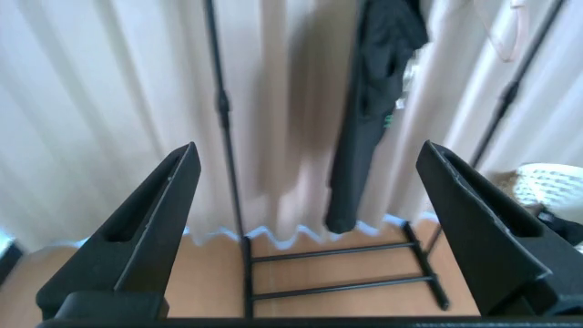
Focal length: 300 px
Along the camera's viewing axis, the surface at (86, 25) is 76 cm out.
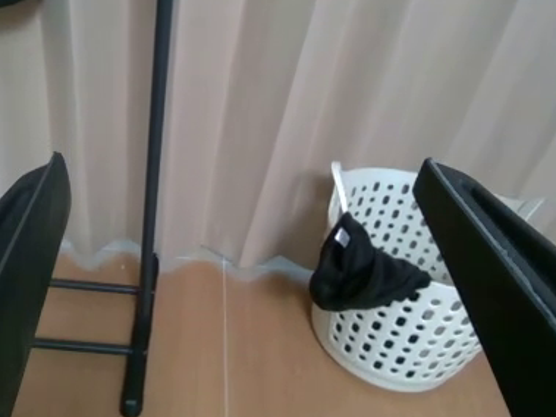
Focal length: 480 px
Along the camera's viewing axis, the surface at (361, 13) is 88 cm out.
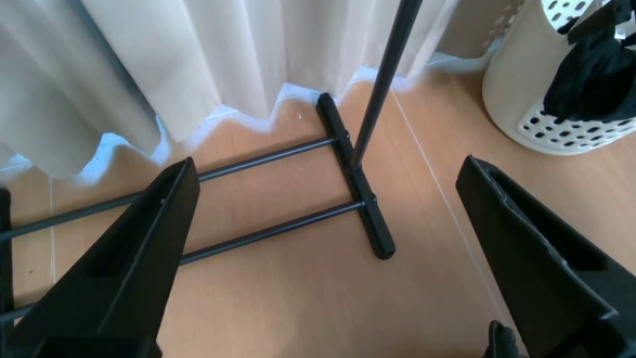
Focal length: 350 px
Along the camera's viewing axis, the surface at (553, 91) is 61 cm out.
